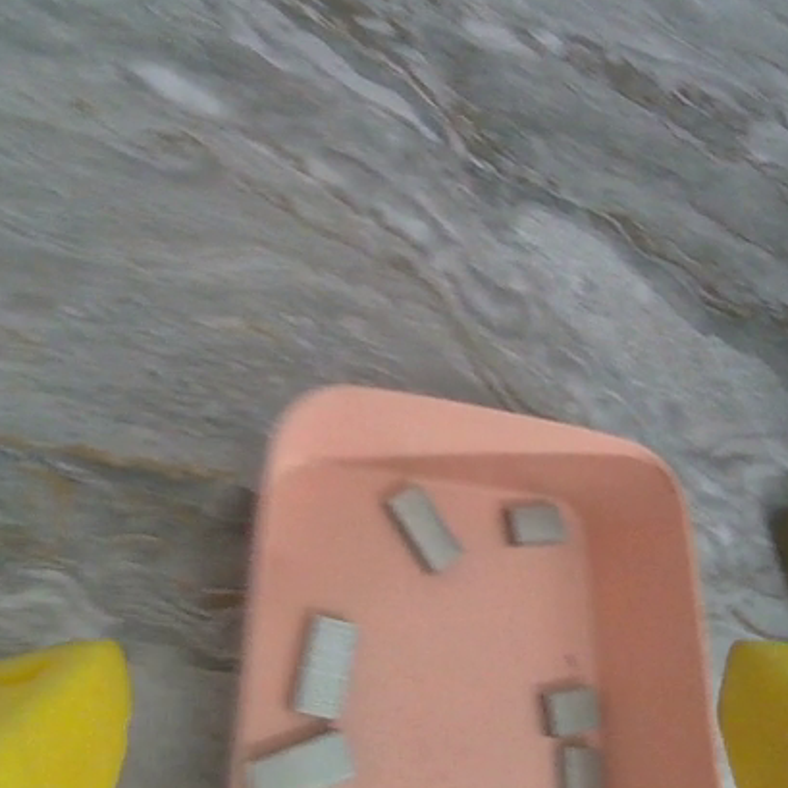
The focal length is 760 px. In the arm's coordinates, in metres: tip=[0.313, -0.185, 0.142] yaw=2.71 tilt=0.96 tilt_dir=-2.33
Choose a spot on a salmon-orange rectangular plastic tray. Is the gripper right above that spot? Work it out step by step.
Salmon-orange rectangular plastic tray: at (463, 644)
Where the gripper would land: (219, 721)
Offset right in the image ≈ 0.071 m
Offset up in the image ≈ 0.024 m
Image right, in the arm's axes = (cos(yaw), sin(yaw)) = (cos(2.71), sin(2.71)) = (-0.908, 0.418)
Image up, in the arm's axes = (-sin(yaw), cos(yaw)) = (-0.418, -0.908)
Move = offset right × image right + offset up × image up = 0.071 × (-0.908, 0.418) + 0.024 × (-0.418, -0.908) = (-0.074, 0.008) m
Target = tip + move = (0.313, -0.185) + (-0.074, 0.008) = (0.239, -0.177) m
Length of the move = √((-0.074)² + 0.008²) = 0.074 m
Lined up (within 0.02 m)? 0.074 ≥ 0.02, so no
